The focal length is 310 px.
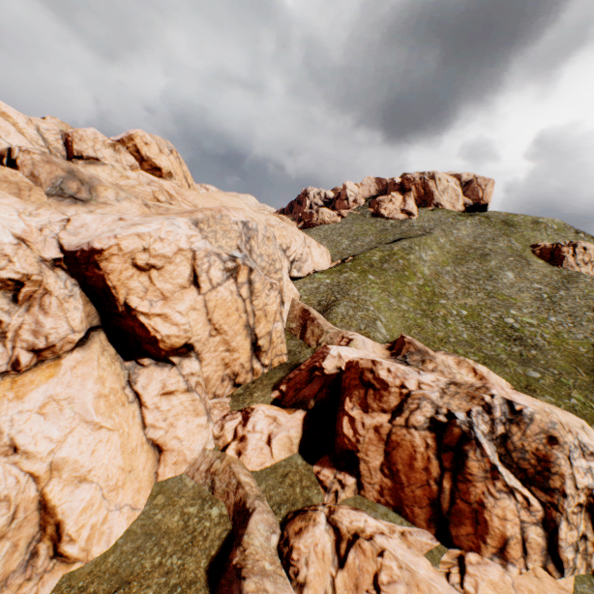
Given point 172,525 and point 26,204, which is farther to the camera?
point 26,204

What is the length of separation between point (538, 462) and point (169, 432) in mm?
21718

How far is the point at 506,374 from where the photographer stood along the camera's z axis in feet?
107

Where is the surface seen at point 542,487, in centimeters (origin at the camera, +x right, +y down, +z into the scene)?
(1279, 994, 1611)

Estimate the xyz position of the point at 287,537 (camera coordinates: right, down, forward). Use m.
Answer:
(-0.47, 12.05, 15.34)

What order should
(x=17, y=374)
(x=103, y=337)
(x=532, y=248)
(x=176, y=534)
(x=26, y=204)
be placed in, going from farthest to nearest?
1. (x=532, y=248)
2. (x=26, y=204)
3. (x=103, y=337)
4. (x=17, y=374)
5. (x=176, y=534)

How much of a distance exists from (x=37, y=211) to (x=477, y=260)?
224 feet

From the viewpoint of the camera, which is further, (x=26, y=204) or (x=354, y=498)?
(x=26, y=204)

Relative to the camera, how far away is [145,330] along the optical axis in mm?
20483

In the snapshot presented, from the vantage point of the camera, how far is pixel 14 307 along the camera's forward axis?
56.9 feet

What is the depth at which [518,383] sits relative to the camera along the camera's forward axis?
31300 millimetres

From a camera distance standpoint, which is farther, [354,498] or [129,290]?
[129,290]

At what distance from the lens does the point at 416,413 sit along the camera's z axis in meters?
19.4

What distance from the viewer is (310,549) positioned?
569 inches

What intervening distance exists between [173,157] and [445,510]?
172 feet

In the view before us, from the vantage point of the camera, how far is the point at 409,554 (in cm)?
1494

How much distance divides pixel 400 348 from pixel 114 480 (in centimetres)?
2700

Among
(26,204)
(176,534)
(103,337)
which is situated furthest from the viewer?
(26,204)

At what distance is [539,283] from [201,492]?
2441 inches

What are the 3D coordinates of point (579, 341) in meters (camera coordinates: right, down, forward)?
(35.02, 5.63, 38.63)

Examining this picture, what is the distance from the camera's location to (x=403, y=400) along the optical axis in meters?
20.5

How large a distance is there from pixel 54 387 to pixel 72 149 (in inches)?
1280

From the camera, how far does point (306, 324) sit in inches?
1444
